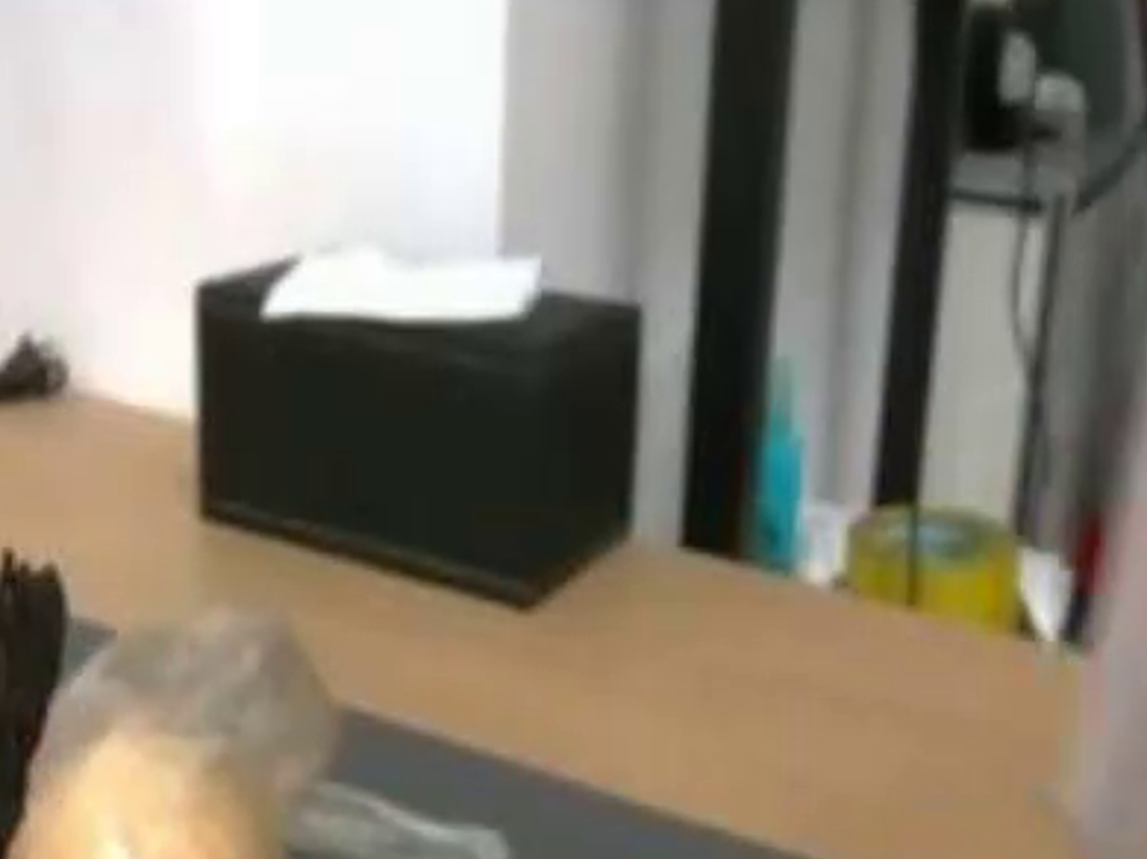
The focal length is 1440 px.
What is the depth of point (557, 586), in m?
0.717
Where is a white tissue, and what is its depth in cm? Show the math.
Location: (330, 283)
Edge pixels: (278, 281), (537, 287)
Span in the image = sqrt((537 - 278)^2 + (287 - 281)^2) = 259 px
Real span: about 13.1 cm
Distance from the camera = focal length * real span / span in the image = 1440 * 13.1 / 259 = 72.8 cm
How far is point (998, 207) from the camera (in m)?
1.776
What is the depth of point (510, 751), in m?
0.576
